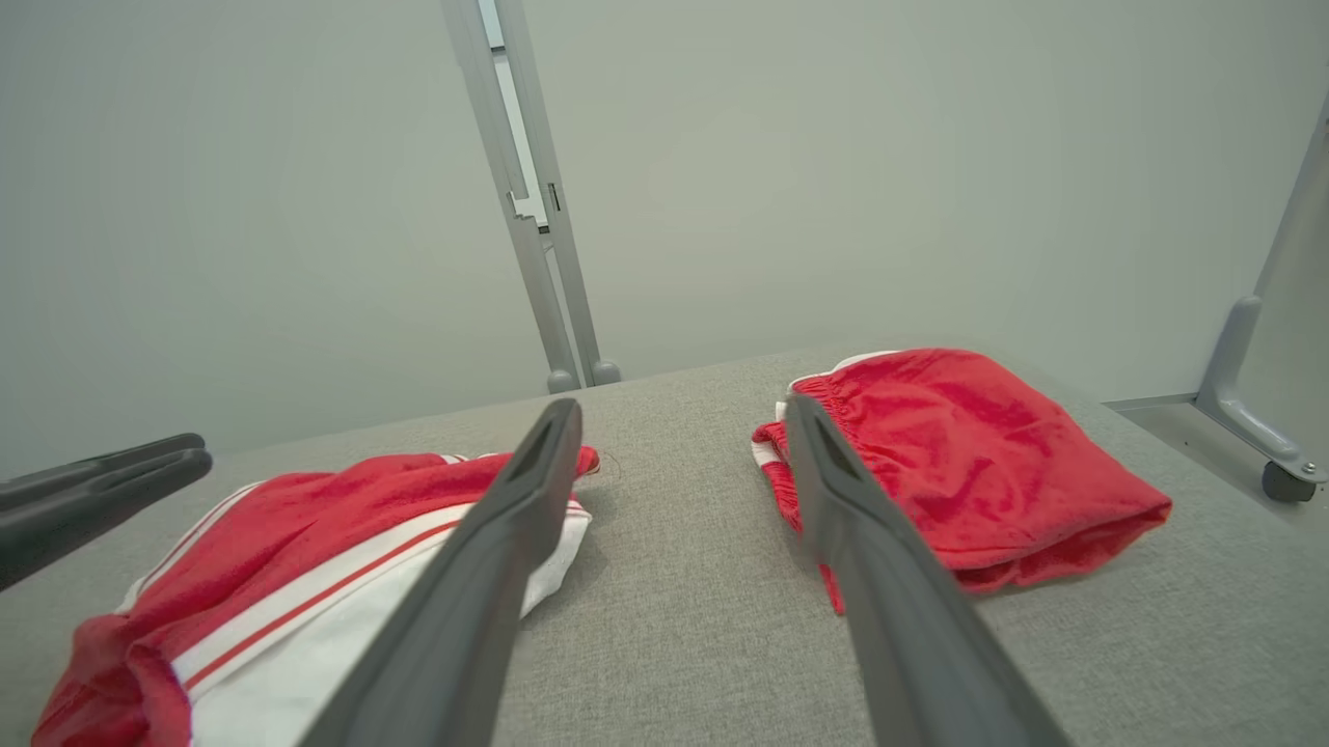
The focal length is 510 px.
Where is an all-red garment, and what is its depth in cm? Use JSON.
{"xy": [933, 467], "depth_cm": 24.2}
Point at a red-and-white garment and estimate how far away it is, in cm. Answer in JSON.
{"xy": [312, 560], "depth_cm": 20.4}
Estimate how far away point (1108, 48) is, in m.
0.604
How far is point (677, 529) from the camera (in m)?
0.282
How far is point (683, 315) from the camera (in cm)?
75.8
